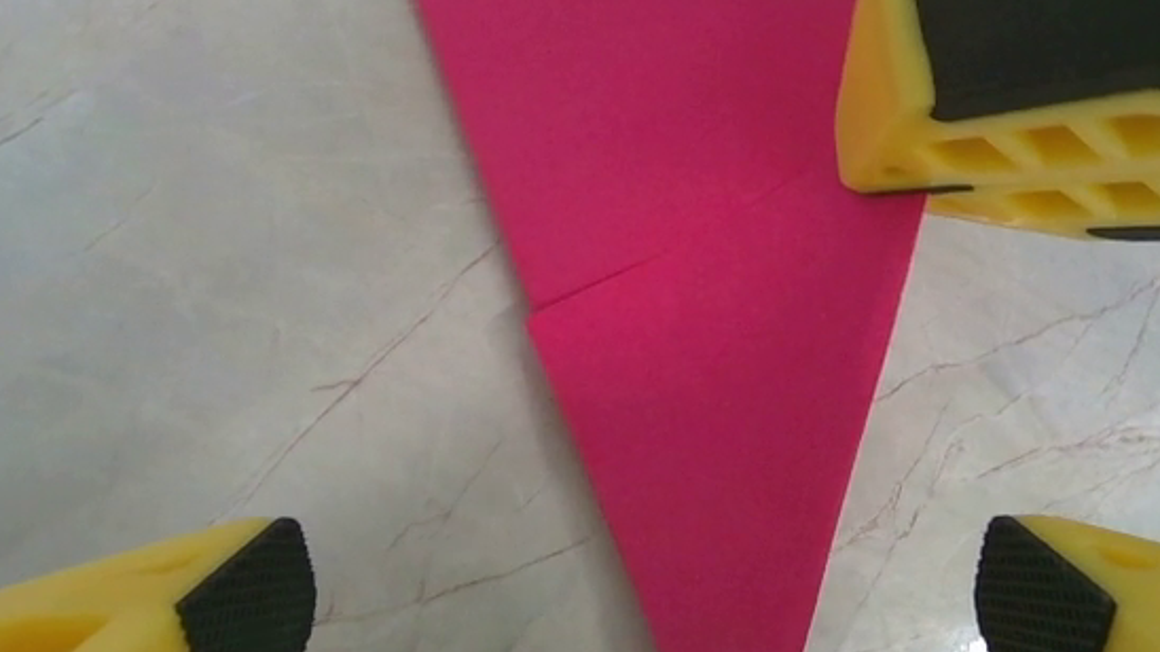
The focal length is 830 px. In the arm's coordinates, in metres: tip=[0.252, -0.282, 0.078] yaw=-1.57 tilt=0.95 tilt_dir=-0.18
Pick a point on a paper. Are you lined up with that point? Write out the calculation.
Paper: pixel (636, 1)
Where the gripper would land if it went straight down: (555, 602)
Gap right in the image ≈ 0.010 m
Gap up in the image ≈ 0.123 m
Image right, in the arm's axes = (cos(yaw), sin(yaw)) = (cos(-1.57), sin(-1.57)) = (0.001, -1.000)
Image up, in the arm's axes = (-sin(yaw), cos(yaw)) = (1.000, 0.001)
Move = gap right × image right + gap up × image up = 0.010 × (0.001, -1.000) + 0.123 × (1.000, 0.001) = (0.123, -0.010) m
New position = tip + move = (0.252, -0.282) + (0.123, -0.010) = (0.375, -0.292) m
Distance to move = √(0.123² + (-0.010)²) = 0.123 m
Lined up (within 0.02 m)? 0.123 ≥ 0.02, so no
